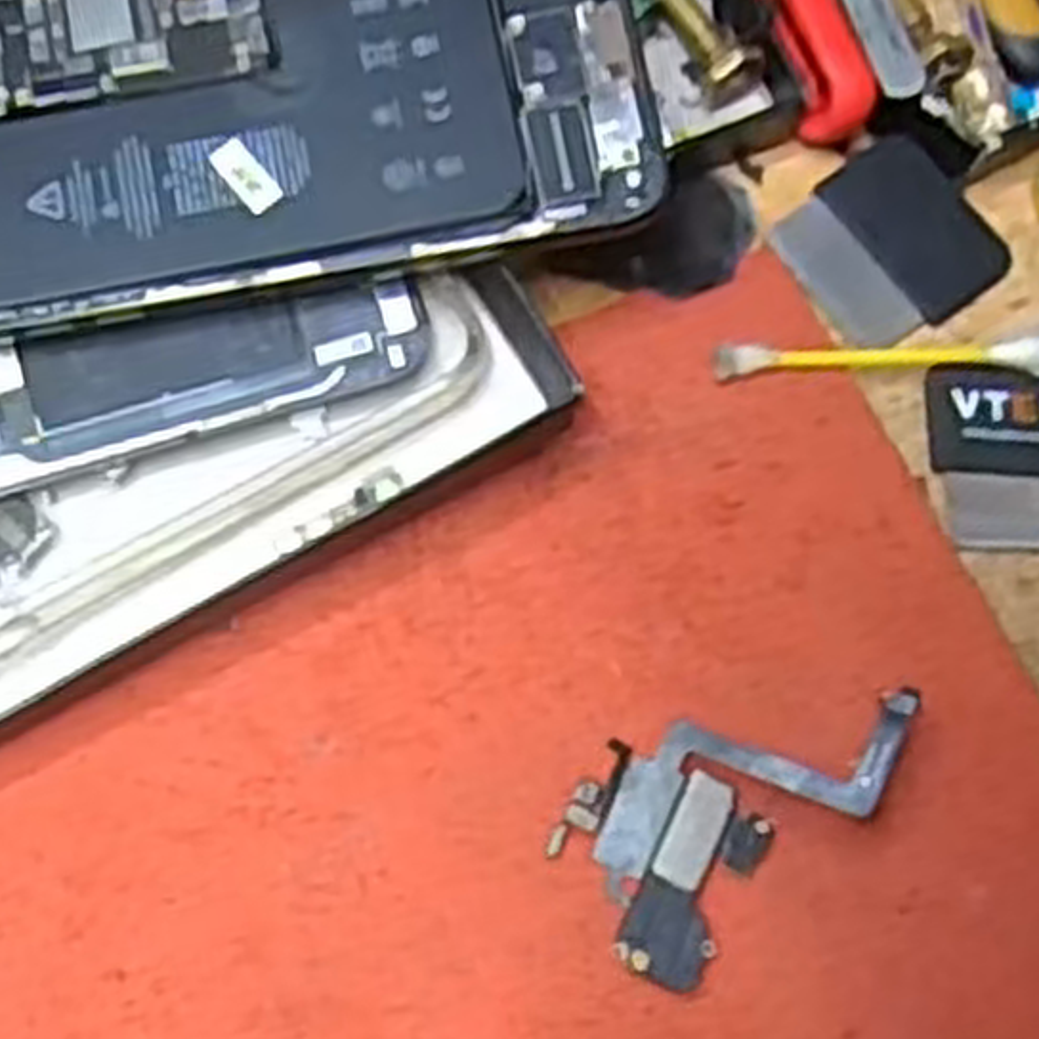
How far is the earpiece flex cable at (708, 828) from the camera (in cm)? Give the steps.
Edges: (628, 971), (915, 689)
True span ≈ 7.4 cm
Span in pixels = sqrt((915 - 628)^2 + (971 - 689)^2) = 402 px
Focal length ≈ 1470 px
Distance = focal length * true span / span in pixels = 1470 * 7.4 / 402 = 27.1 cm
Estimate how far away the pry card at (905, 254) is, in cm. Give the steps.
Edges: (834, 171), (953, 317)
True span ≈ 4.0 cm
Span in pixels = sqrt((953 - 834)^2 + (317 - 171)^2) = 188 px
Distance = focal length * true span / span in pixels = 1470 * 4.0 / 188 = 31.3 cm
